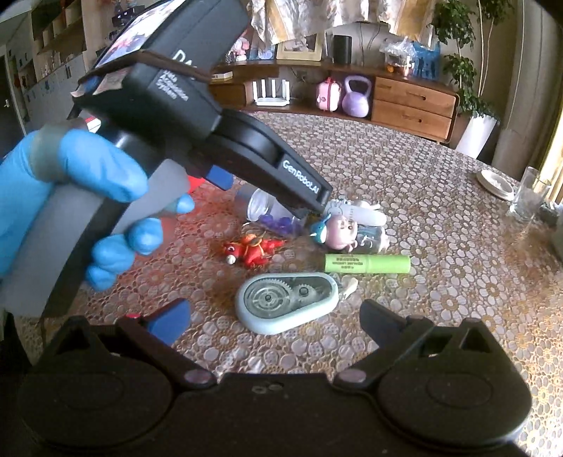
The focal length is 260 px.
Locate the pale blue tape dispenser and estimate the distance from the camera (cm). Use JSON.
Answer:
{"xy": [286, 302], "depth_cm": 19.4}

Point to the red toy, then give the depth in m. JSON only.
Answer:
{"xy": [252, 250], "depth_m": 0.235}

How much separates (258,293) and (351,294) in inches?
3.11

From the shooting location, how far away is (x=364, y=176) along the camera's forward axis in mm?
349

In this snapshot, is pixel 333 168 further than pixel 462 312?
Yes

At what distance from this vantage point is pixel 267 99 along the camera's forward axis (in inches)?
65.50

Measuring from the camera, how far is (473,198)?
31.3cm

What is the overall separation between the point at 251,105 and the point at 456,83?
142.1 centimetres

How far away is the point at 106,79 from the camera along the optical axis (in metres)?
0.071

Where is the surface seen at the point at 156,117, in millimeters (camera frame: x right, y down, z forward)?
(-48, -49, 88)

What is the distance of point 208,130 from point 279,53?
1926mm

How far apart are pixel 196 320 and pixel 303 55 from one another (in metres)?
1.884

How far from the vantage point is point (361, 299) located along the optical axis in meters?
0.209

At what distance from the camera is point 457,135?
1229mm

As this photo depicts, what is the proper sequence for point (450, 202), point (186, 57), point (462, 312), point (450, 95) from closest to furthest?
point (186, 57), point (462, 312), point (450, 202), point (450, 95)

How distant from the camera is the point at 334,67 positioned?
132.9 centimetres

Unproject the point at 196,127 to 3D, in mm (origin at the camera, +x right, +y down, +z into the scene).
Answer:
(-34, -47, 100)

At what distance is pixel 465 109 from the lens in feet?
3.487

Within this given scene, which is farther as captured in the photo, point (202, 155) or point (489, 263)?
point (489, 263)
